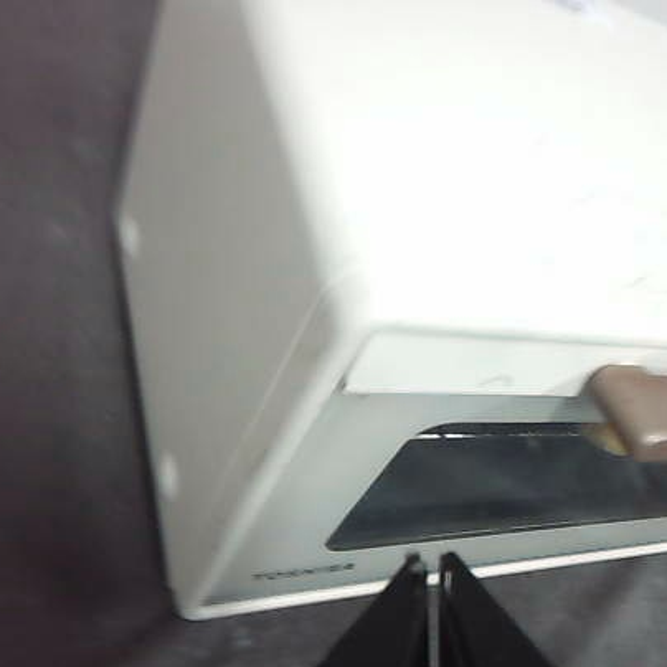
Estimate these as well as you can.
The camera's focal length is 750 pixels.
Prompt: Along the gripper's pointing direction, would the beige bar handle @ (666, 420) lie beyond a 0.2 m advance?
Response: Nope

